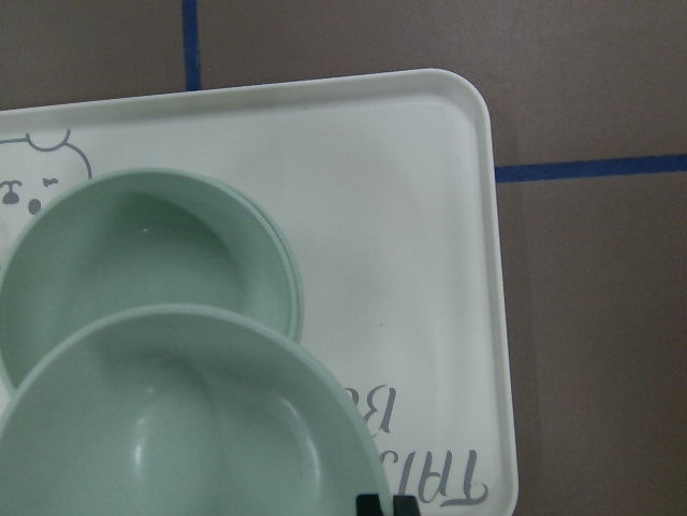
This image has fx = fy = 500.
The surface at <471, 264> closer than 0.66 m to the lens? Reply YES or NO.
YES

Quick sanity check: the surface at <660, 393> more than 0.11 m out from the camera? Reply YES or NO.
YES

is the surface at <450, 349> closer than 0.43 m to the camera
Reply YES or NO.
YES

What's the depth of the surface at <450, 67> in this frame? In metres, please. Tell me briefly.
Roughly 0.297 m from the viewpoint.

